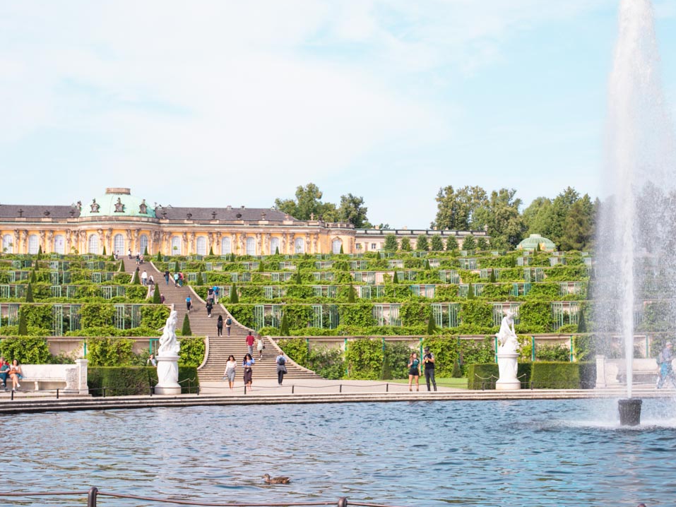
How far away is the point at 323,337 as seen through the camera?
4697 cm

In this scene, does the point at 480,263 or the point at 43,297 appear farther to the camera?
the point at 480,263

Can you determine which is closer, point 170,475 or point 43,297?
point 170,475

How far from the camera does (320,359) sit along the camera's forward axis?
152 ft

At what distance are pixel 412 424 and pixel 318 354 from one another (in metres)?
21.3

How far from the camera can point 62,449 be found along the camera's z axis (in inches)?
810

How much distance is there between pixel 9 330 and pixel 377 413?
2457 centimetres

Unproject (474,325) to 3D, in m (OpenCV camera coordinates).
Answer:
(6.67, 3.51, 49.87)

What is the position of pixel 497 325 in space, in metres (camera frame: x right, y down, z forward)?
(8.09, 3.63, 51.62)

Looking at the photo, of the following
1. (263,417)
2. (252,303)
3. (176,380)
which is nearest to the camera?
(263,417)

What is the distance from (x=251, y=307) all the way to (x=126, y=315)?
663 centimetres

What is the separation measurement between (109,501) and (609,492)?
7557mm

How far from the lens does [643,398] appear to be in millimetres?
31358

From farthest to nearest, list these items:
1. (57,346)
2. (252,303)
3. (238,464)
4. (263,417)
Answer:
(252,303) → (57,346) → (263,417) → (238,464)

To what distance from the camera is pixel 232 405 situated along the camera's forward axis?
104 ft

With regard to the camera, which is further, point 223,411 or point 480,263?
point 480,263

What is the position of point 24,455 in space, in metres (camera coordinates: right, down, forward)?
(-6.06, 3.91, 19.53)

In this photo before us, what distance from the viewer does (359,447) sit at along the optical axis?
69.1 ft

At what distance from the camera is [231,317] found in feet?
170

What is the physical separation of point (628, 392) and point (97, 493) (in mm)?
19283

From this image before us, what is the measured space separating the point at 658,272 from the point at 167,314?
27445 mm

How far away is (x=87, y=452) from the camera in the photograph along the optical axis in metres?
20.0

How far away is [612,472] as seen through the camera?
57.5ft
